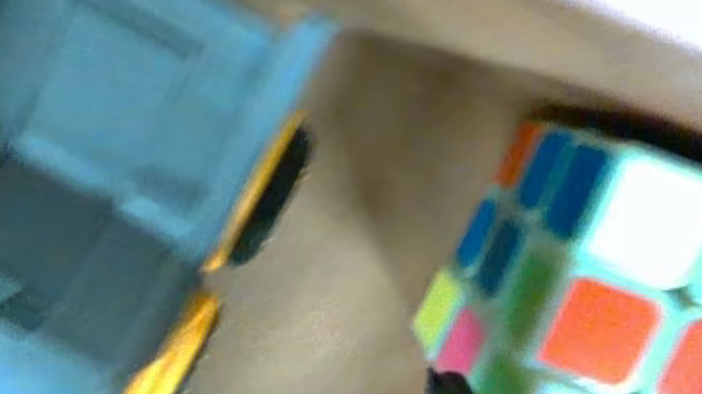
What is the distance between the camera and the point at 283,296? 158 mm or so.
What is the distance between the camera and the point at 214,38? 87 mm or so.
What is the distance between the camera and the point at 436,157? 155 mm or so.
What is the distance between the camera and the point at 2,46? 84 mm or so.
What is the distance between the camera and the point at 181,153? 90 mm or so.
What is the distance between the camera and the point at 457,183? 157 mm or so.
